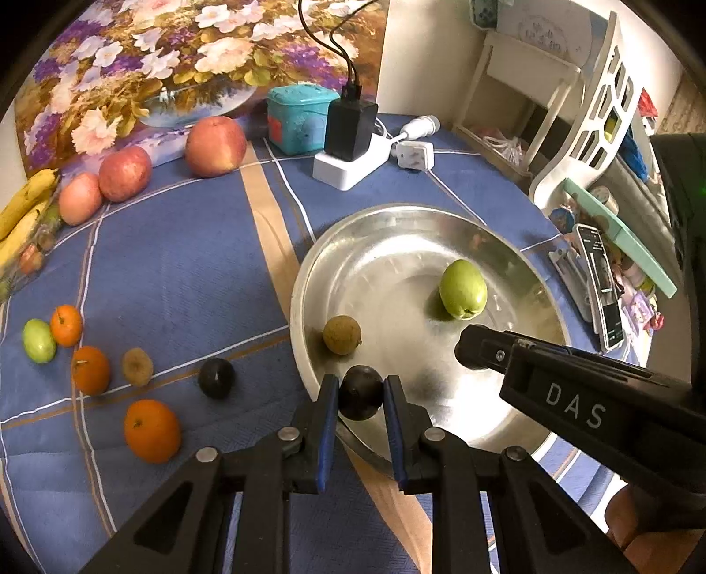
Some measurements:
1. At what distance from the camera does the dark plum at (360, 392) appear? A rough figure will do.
12 cm
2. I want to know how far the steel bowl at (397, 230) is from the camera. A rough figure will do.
24 cm
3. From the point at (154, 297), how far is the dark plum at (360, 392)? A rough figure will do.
18 cm
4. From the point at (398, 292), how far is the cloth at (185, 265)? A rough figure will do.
18 cm
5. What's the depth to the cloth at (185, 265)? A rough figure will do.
20 cm
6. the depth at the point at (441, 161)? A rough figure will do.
37 cm
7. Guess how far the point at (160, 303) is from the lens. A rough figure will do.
18 cm
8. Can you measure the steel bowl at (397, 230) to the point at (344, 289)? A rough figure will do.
8 cm
